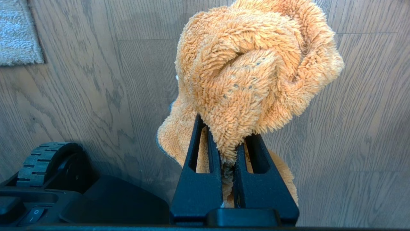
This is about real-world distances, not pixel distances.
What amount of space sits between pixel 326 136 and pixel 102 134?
0.515m

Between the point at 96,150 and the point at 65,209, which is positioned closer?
the point at 65,209

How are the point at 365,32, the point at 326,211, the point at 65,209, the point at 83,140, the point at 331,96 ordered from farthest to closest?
the point at 326,211 > the point at 83,140 > the point at 331,96 > the point at 365,32 > the point at 65,209

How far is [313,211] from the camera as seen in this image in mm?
550

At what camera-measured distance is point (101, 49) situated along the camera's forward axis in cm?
39.6

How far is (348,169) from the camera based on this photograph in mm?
487

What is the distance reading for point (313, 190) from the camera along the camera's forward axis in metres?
0.521

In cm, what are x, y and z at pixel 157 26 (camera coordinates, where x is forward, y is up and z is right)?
(37.5, 16.0, -8.6)

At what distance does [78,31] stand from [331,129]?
55.8 cm

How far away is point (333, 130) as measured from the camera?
1.491 ft

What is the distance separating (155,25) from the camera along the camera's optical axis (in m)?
0.374

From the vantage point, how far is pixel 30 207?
0.326m

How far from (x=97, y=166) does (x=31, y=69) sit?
0.256m

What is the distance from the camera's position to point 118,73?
41.3 centimetres

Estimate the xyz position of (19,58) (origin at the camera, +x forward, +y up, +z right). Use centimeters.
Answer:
(38.4, 10.5, -34.8)

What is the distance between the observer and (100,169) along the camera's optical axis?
20.45 inches

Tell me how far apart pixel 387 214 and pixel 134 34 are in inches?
30.15

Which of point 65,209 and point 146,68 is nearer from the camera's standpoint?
point 65,209

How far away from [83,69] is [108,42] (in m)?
0.080

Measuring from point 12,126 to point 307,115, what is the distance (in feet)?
2.199

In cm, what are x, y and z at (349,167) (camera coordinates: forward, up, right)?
(48.5, -12.9, 34.8)

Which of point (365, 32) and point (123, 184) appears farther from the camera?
point (123, 184)

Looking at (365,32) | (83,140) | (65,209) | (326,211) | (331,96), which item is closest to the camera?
(65,209)
